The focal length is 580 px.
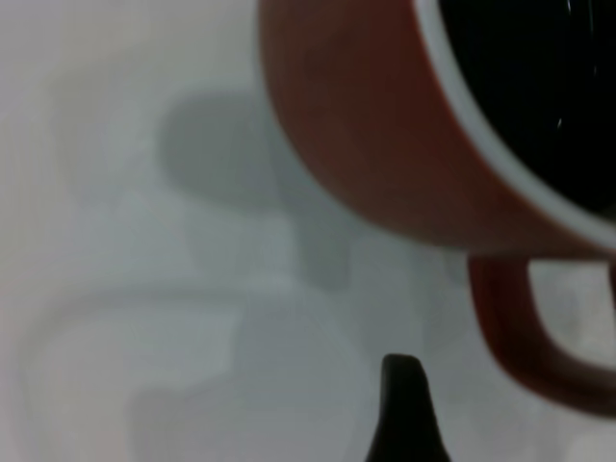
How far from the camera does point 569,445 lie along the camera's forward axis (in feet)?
0.652

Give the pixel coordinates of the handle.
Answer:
[539,347]

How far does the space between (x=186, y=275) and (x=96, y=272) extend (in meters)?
0.023

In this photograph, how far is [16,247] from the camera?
0.150 meters

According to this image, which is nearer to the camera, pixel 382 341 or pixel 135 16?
pixel 135 16

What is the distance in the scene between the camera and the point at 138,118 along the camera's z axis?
0.151 meters

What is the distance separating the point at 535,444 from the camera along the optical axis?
0.195 m

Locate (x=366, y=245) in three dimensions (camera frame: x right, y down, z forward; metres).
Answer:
(0.019, 0.003, 0.170)

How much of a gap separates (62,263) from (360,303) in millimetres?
83

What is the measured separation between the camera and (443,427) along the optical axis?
0.187m

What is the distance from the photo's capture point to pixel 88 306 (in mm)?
156

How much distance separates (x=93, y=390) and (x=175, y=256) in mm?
43

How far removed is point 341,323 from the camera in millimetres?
173

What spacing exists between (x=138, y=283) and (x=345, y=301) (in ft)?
0.193

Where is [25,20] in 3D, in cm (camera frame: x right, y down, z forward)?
(-6.6, -5.2, 14.2)

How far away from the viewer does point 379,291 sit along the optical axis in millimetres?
174

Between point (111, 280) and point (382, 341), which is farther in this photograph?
point (382, 341)

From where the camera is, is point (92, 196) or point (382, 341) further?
point (382, 341)
